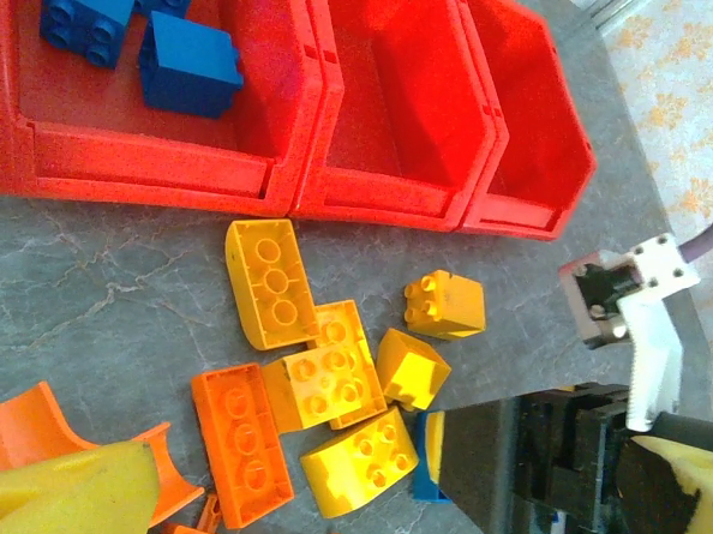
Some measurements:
L/R offset from the gripper to the blue lego located at (187, 59): left 10 centimeters
remaining TCP advance to the curved orange brick located at (36, 432): 5 centimeters
vertical gripper jog to the blue lego located at (187, 59) in wrist frame: up 7 centimeters
the curved orange brick located at (36, 432) side relative to gripper (left/right): left
axial distance tip to the blue lego located at (187, 59): 18 centimeters
axial distance tip to the yellow lego located at (364, 461): 10 centimeters
lateral gap from the gripper to the yellow lego located at (364, 461): left 1 centimeter
